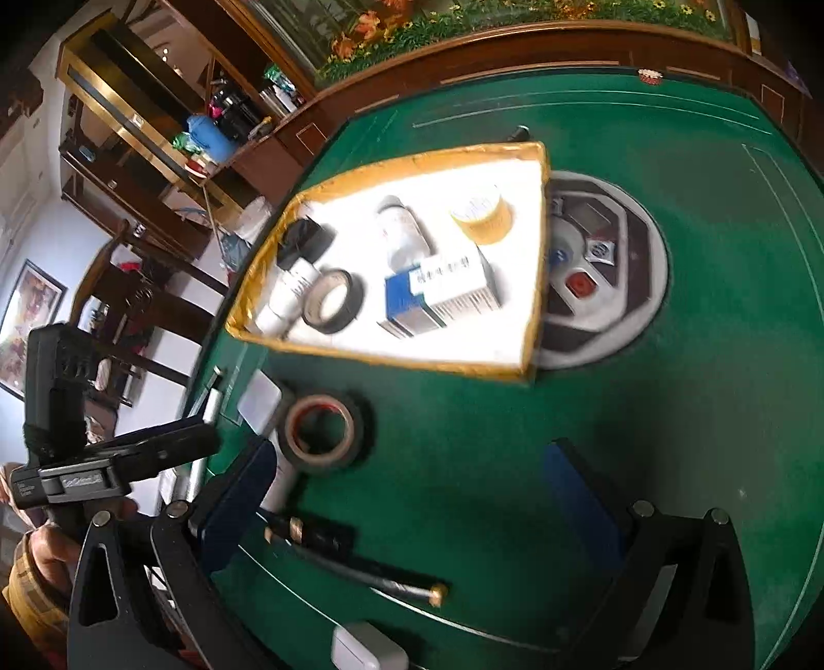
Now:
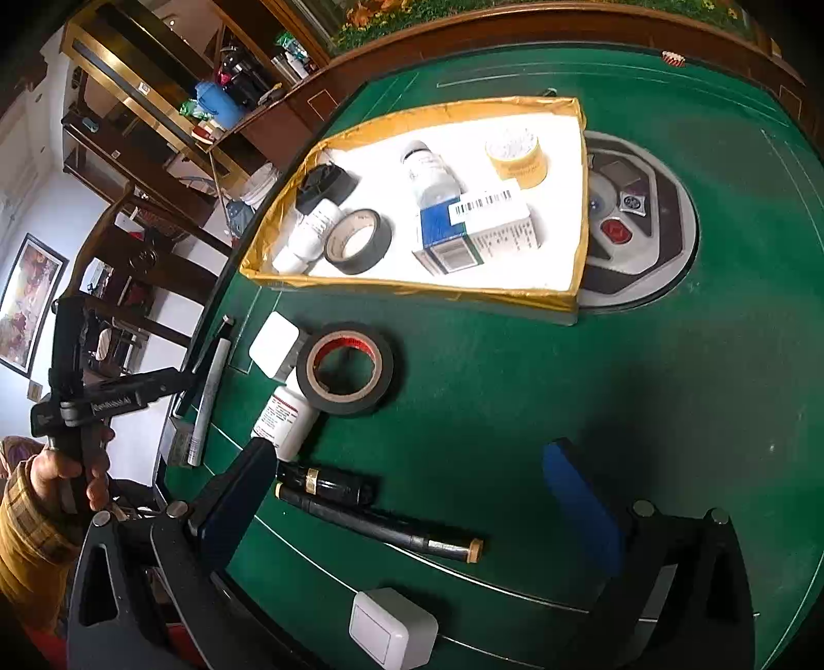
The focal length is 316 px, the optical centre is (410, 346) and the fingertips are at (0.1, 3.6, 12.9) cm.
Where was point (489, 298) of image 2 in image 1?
[443, 370]
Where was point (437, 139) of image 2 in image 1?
[410, 191]
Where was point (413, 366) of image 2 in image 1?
[382, 427]
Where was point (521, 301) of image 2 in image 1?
[473, 374]
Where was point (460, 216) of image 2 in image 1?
[421, 285]
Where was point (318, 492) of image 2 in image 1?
[301, 540]
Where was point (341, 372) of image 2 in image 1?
[318, 434]
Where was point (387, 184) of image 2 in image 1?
[362, 238]
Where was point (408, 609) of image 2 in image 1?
[382, 642]
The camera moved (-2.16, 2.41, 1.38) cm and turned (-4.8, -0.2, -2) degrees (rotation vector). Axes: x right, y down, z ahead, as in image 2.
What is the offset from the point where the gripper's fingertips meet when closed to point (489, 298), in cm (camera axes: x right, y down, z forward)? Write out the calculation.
Same point in image 1: (443, 370)
Lens distortion: small
With the camera's turn undone = (443, 370) rotated by (4.8, 0.2, 2) degrees = (444, 345)
Shift in y = 345 - 298 = 47 px
Pixels from centre = 345 - 346 = -1 px
Depth = (focal length * move down - pixels from centre * move ahead) / shift = (316 * 2.41 - (-1) * 1.38) / 47 = (761.56 - (-1.38)) / 47 = 762.94 / 47 = 16.2 cm
Right of the camera ~ 4.2 cm
Down from the camera ~ -2.6 cm
Offset = (right, down, depth) - fingertips = (4.2, -2.6, 16.2) - (0.1, 3.6, 12.9) = (4.1, -6.2, 3.3) cm
Between the fingers? no
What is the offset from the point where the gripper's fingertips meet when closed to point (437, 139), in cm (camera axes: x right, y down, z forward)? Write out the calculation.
Same point in image 1: (410, 191)
Lens distortion: too large to triangulate
Depth by eye ~ 25.7 cm
Right of the camera ~ 2.6 cm
Down from the camera ~ -19.9 cm
Offset = (right, down, depth) - fingertips = (2.6, -19.9, 25.7) - (0.1, 3.6, 12.9) = (2.5, -23.5, 12.8) cm
Between the fingers? no
